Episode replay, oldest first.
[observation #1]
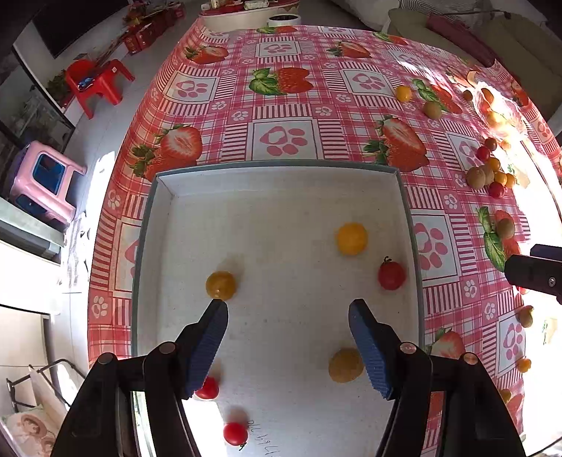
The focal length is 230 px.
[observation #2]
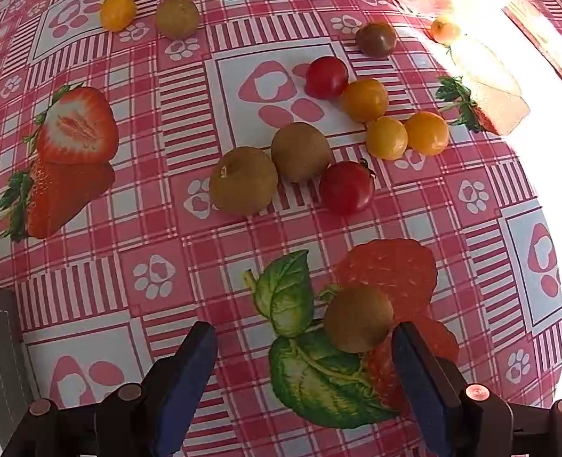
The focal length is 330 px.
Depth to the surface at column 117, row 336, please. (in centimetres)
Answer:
12.2
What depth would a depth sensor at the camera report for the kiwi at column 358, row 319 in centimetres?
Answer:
11.1
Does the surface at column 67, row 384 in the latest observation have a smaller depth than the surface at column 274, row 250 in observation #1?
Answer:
Yes
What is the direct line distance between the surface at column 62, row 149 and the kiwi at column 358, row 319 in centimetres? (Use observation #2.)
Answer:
16.2
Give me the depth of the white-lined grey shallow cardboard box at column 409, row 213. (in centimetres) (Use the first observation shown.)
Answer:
15.4
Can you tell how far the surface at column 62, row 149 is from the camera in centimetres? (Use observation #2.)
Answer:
14.0
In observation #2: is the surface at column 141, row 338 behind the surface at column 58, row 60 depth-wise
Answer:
No
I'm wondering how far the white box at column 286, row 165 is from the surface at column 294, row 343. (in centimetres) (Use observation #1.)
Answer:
13.5
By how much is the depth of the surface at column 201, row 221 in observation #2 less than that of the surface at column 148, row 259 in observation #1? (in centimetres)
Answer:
2.3
